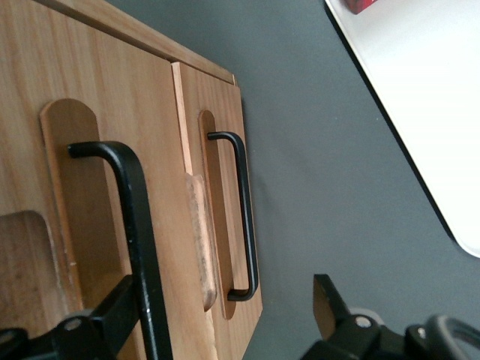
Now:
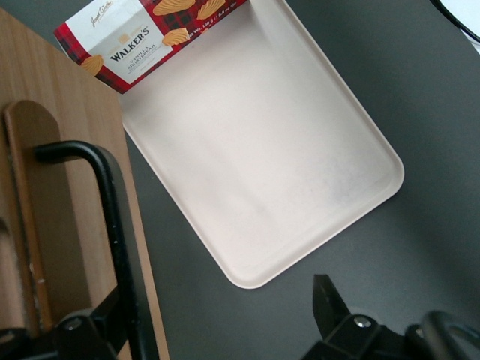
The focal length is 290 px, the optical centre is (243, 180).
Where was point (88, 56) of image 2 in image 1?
out of view
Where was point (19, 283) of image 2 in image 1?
moved
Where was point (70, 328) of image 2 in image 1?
on the gripper
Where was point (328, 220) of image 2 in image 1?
out of view
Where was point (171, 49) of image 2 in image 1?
out of view
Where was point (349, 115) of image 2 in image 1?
out of view
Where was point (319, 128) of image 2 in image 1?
out of view
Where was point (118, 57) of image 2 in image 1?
out of view
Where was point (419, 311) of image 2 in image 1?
out of view
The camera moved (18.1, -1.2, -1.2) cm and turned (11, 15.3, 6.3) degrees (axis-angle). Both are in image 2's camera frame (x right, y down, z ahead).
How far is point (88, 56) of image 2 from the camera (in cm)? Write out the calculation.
In image 1: out of view, so can't triangulate
Depth ≈ 29.6 cm
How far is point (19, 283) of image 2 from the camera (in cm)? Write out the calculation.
In image 1: it moved, so can't triangulate
Depth ≈ 11.1 cm
